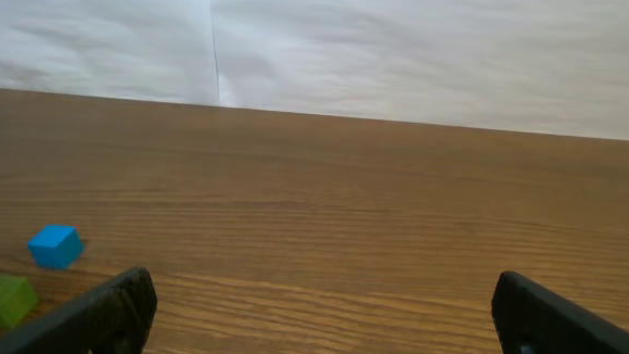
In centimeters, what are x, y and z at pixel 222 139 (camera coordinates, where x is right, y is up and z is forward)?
(-13.9, 5.7, 54.4)

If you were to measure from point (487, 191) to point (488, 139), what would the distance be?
0.169 metres

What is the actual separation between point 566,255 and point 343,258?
23.1cm

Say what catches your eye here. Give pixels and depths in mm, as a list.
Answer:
- table (356,199): 425 mm
- blue cube (55,247): 309 mm

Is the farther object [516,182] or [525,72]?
[525,72]

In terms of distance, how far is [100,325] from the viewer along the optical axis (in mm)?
77

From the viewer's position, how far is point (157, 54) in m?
0.615

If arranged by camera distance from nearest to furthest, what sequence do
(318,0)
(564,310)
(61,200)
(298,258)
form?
(564,310) → (298,258) → (61,200) → (318,0)

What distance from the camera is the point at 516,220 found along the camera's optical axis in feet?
1.313

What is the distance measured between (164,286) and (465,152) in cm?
44.8

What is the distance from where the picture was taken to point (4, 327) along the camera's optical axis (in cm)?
26.4

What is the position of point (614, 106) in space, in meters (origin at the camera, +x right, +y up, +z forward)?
(0.493, 0.115, 0.570)

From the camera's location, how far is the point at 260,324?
0.277 meters

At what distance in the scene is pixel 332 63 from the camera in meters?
0.590

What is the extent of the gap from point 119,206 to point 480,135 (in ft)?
1.787

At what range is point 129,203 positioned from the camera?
0.402m

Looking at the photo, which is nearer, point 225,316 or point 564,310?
point 564,310

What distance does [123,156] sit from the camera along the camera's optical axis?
19.22 inches
